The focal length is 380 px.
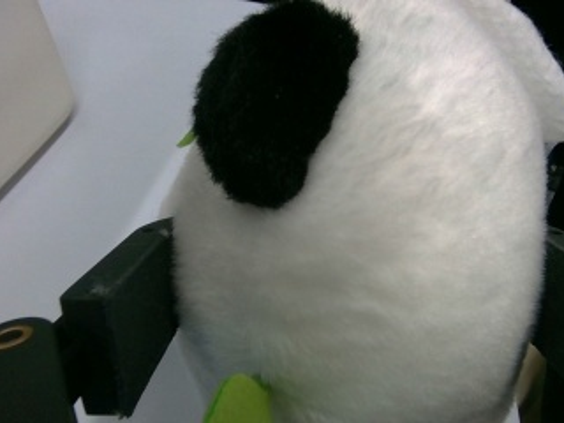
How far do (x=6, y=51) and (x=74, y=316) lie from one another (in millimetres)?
231

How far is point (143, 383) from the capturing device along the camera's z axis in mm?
80

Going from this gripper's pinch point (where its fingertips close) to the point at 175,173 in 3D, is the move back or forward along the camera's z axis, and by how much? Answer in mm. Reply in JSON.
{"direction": "forward", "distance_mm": 169}

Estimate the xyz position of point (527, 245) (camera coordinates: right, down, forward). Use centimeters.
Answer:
(4.8, 0.7, 7.0)

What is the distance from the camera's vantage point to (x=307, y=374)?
2.75 inches

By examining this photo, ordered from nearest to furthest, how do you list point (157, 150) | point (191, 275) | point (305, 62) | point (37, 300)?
point (305, 62) < point (191, 275) < point (37, 300) < point (157, 150)

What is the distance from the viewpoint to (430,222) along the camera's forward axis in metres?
0.06

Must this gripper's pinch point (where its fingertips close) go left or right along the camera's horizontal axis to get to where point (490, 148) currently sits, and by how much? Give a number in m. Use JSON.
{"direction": "right", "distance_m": 0.020}

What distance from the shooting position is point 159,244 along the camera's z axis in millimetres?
86

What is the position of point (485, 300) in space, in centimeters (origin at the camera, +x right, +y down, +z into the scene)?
(3.7, 1.6, 6.6)

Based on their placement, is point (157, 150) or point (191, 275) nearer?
point (191, 275)

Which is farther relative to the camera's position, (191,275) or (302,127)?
(191,275)

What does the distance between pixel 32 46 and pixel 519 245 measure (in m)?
0.29

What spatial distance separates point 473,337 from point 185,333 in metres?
0.06

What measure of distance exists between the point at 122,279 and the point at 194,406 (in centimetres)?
15.0

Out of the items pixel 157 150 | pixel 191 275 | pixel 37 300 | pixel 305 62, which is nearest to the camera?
pixel 305 62

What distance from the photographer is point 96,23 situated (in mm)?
384

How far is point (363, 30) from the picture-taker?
0.07m

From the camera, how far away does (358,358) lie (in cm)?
6.6

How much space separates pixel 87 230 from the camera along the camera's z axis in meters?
0.25

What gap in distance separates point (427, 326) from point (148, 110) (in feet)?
1.00

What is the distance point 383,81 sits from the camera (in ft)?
0.22

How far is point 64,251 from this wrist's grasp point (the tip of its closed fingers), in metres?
0.20

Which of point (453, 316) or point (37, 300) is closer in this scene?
point (453, 316)

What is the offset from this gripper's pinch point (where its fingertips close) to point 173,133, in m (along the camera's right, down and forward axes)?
(-0.102, -0.068, 0.191)

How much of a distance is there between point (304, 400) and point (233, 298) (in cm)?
2.3

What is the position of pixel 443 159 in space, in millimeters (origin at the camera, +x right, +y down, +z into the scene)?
(28, -9, 65)
